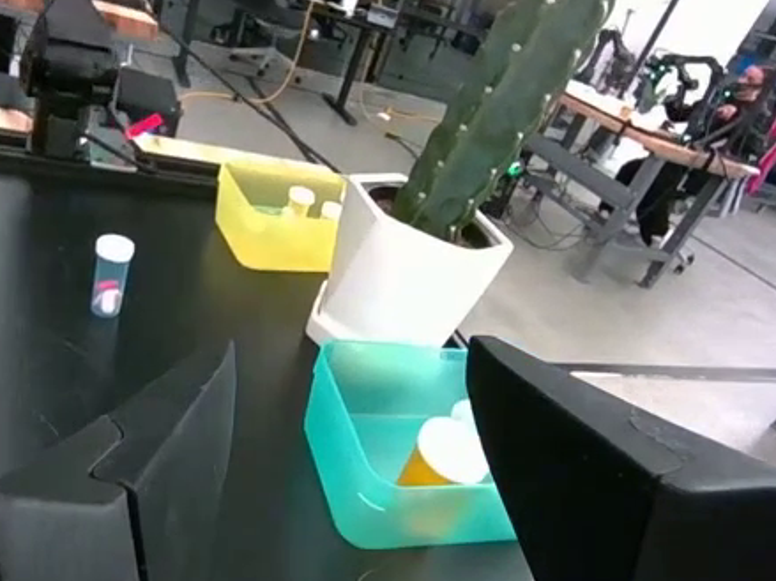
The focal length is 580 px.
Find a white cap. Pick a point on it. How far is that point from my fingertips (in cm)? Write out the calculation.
Where the fingertips would meet: pixel (364, 368), depth ≈ 10.9 cm
White cap: pixel (451, 451), depth ≈ 33.5 cm
Forward = object depth - fingertip depth = 33.5 - 10.9 = 22.6 cm
Right of the fingertips ≈ 7.3 cm
Down from the fingertips ≈ 8.7 cm
Total distance = sqrt(forward^2 + right^2 + down^2) = sqrt(22.6^2 + 7.3^2 + 8.7^2) = 25.3 cm
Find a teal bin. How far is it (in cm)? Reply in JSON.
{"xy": [386, 385], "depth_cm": 42.9}
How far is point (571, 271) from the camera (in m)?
3.10
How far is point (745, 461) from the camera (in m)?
0.06
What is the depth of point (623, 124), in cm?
285.9
